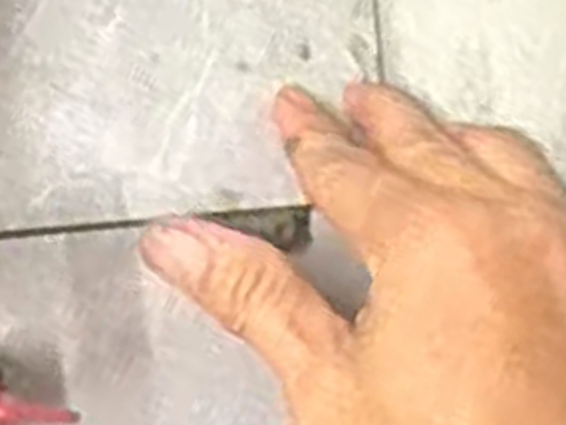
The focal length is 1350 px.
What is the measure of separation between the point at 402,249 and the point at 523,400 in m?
0.04

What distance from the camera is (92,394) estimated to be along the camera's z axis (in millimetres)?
356

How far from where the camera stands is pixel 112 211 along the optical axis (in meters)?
0.36

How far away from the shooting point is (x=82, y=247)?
13.98 inches

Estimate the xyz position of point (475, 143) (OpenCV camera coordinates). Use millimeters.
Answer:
(51, -19, 368)

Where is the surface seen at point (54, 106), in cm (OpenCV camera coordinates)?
(-6.0, -2.8, 35.0)

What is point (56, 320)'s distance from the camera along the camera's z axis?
1.150 feet

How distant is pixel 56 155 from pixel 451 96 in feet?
0.40

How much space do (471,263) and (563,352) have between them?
27 mm

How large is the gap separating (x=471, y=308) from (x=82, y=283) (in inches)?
4.19

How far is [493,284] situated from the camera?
307mm

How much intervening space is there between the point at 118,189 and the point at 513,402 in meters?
0.12

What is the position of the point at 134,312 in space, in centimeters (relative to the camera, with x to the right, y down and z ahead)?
(-4.0, 2.7, 36.6)

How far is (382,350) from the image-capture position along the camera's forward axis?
1.021ft

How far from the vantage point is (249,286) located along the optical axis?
0.34m

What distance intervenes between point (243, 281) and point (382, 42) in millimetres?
110

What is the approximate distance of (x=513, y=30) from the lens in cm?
38.8

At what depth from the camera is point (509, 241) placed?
1.022 ft
